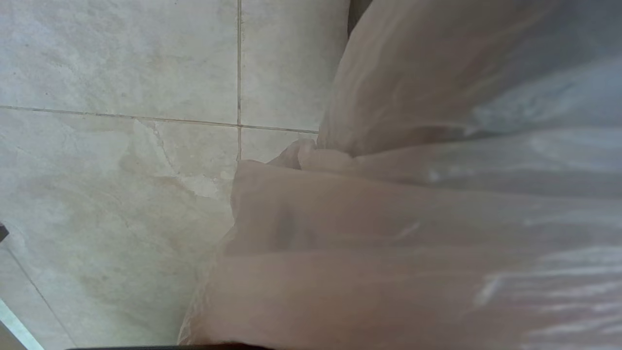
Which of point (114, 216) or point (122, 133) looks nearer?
point (122, 133)

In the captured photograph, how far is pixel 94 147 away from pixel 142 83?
0.328 ft

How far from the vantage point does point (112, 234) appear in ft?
1.380

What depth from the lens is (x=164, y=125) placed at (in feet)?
1.075

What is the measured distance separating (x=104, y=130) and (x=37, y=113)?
0.061 m

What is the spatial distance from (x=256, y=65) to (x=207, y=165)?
13.1 centimetres

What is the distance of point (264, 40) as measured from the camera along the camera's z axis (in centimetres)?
28.2

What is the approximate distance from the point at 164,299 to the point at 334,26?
488 millimetres

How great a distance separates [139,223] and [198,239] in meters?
0.077

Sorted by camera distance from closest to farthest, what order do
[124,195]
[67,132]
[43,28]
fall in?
[43,28] → [67,132] → [124,195]

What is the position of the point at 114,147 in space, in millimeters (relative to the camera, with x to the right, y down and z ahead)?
(-212, -34, 340)

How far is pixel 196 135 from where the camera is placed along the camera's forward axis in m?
0.337

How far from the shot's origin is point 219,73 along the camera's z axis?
0.298 metres

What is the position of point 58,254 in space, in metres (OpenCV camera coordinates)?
(-0.353, 0.106, 0.439)

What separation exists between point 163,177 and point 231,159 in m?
0.086

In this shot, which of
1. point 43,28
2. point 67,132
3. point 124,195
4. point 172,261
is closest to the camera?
point 43,28

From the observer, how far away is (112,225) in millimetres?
411

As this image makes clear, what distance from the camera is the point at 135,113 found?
31.7 cm

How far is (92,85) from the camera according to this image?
0.298 m

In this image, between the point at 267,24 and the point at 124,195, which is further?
the point at 124,195

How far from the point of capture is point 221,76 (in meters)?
0.300

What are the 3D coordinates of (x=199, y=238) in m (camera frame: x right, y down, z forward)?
(-0.154, 0.083, 0.437)

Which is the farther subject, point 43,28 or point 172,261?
point 172,261
